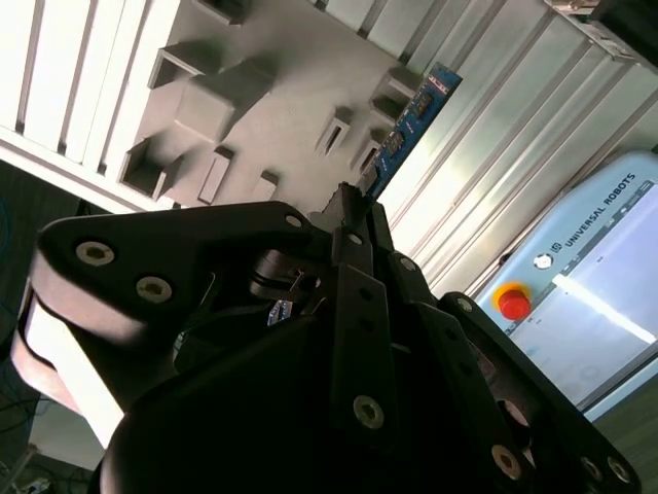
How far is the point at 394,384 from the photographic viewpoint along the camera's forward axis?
0.250 feet

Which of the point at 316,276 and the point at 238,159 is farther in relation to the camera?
the point at 238,159

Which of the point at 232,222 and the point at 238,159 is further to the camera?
the point at 238,159

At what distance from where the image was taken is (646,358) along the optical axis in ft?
1.542

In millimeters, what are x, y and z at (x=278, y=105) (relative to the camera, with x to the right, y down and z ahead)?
(-43, -120, 353)

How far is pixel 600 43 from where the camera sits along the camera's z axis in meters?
0.308

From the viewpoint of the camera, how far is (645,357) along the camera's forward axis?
46.9 centimetres

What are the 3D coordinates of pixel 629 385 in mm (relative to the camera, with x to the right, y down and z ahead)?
(368, 173, 491)

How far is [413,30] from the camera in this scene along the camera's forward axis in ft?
1.062

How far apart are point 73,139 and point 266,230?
0.374 m

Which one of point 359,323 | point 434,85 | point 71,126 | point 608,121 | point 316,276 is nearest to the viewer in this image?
point 359,323

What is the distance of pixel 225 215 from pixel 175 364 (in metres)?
0.041

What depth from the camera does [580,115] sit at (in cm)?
34.9

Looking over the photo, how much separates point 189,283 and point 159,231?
0.66 inches

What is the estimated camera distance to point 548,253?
383 millimetres

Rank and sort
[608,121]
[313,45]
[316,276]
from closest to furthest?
[316,276], [313,45], [608,121]

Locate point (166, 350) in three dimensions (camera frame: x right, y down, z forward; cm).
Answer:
(-3.0, 2.0, 7.5)

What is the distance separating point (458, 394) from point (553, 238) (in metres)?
0.349

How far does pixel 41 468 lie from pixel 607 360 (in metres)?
2.610

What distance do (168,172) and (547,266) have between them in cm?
36.4

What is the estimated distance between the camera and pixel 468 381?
8.4cm

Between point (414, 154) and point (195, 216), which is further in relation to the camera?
point (414, 154)

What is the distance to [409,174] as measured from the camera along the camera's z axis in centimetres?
38.6
